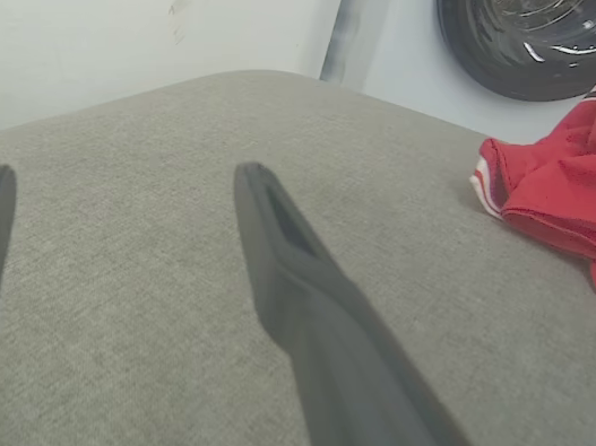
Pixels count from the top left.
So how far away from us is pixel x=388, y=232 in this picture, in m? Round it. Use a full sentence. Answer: The depth of pixel x=388, y=232 is 0.32 meters.
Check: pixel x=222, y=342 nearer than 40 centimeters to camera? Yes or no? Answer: yes
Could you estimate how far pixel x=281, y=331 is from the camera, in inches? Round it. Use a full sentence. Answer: The distance from the camera to pixel x=281, y=331 is 3 inches.
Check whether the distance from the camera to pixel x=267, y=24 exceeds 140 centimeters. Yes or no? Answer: no
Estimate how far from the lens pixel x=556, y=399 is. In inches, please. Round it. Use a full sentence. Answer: The depth of pixel x=556, y=399 is 10 inches.
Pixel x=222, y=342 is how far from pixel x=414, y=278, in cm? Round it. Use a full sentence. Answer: Going straight from pixel x=414, y=278 to pixel x=222, y=342 covers 11 centimeters.
